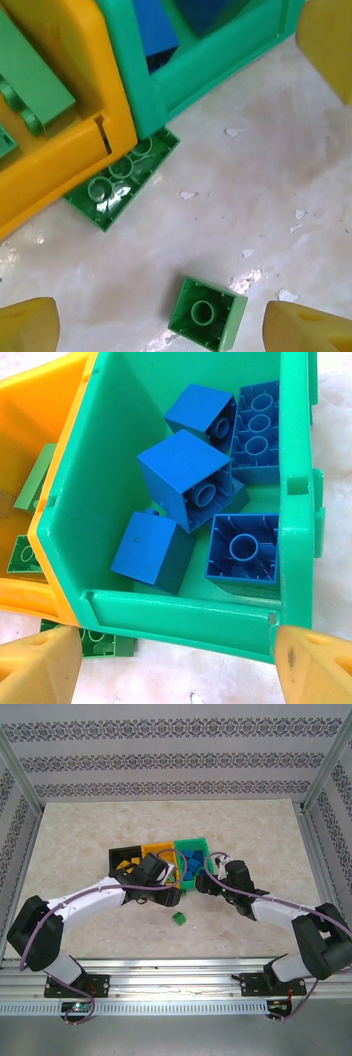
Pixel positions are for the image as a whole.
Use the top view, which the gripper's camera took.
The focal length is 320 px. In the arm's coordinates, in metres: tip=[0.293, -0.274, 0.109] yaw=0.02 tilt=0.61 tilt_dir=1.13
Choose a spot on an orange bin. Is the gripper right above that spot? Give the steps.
Orange bin: at (25, 192)
Where the gripper would land: (111, 272)
Error right in the picture ≈ -0.043 m
Error up in the picture ≈ 0.041 m
Picture right, in the arm's axes = (cos(yaw), sin(yaw)) = (cos(0.02), sin(0.02)) = (1.000, 0.020)
Picture up, in the arm's axes = (-sin(yaw), cos(yaw)) = (-0.020, 1.000)
Move = error right * picture right + error up * picture up = -0.043 * (1.000, 0.020) + 0.041 * (-0.020, 1.000) = (-0.044, 0.040) m
Target = tip + move = (0.293, -0.274) + (-0.044, 0.040) = (0.249, -0.234) m
Distance to move = sqrt((-0.044)^2 + 0.040^2) = 0.059 m
Lined up (within 0.02 m)? 0.059 >= 0.02, so no
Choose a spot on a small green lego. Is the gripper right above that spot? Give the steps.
Small green lego: at (207, 313)
Where the gripper would land: (111, 272)
Error right in the picture ≈ 0.053 m
Error up in the picture ≈ -0.023 m
Picture right, in the arm's axes = (cos(yaw), sin(yaw)) = (cos(0.02), sin(0.02)) = (1.000, 0.020)
Picture up, in the arm's axes = (-sin(yaw), cos(yaw)) = (-0.020, 1.000)
Move = error right * picture right + error up * picture up = 0.053 * (1.000, 0.020) + (-0.023) * (-0.020, 1.000) = (0.053, -0.022) m
Target = tip + move = (0.293, -0.274) + (0.053, -0.022) = (0.346, -0.296) m
Distance to move = sqrt(0.053^2 + (-0.022)^2) = 0.057 m
Lined up (within 0.02 m)? 0.057 >= 0.02, so no
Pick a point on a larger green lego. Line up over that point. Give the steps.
Larger green lego: at (119, 180)
Where the gripper would land: (111, 272)
Error right in the picture ≈ 0.000 m
Error up in the picture ≈ 0.050 m
Picture right, in the arm's axes = (cos(yaw), sin(yaw)) = (cos(0.02), sin(0.02)) = (1.000, 0.020)
Picture up, in the arm's axes = (-sin(yaw), cos(yaw)) = (-0.020, 1.000)
Move = error right * picture right + error up * picture up = 0.000 * (1.000, 0.020) + 0.050 * (-0.020, 1.000) = (-0.001, 0.050) m
Target = tip + move = (0.293, -0.274) + (-0.001, 0.050) = (0.292, -0.224) m
Distance to move = sqrt((-0.001)^2 + 0.050^2) = 0.050 m
Lined up already (within 0.02 m)? 0.050 >= 0.02, so no
